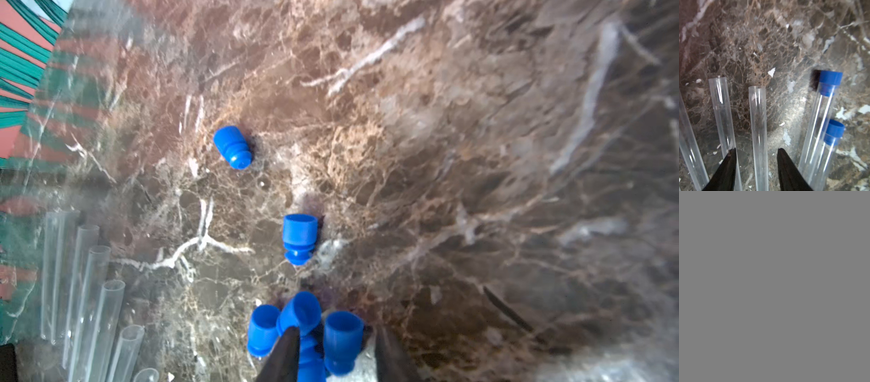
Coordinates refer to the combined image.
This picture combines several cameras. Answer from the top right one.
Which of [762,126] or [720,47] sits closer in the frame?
[720,47]

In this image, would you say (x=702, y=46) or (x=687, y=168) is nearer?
(x=702, y=46)

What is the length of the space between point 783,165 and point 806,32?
0.333 ft

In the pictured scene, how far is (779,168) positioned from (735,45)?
0.350 ft

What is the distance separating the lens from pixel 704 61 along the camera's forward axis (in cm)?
8.9

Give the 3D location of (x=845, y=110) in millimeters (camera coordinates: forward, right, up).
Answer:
(120, 68, -14)

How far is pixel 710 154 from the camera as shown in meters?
0.111

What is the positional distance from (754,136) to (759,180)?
0.055m

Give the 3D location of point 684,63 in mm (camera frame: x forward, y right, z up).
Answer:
(86, -84, 28)

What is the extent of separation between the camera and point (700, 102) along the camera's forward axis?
0.317ft

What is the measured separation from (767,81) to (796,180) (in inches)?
2.80

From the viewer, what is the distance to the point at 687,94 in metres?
0.092

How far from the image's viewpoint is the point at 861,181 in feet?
0.472

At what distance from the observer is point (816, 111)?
11.5cm

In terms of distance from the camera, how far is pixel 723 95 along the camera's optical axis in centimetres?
9.7

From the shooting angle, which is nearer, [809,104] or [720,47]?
[720,47]

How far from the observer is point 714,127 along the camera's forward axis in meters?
0.104
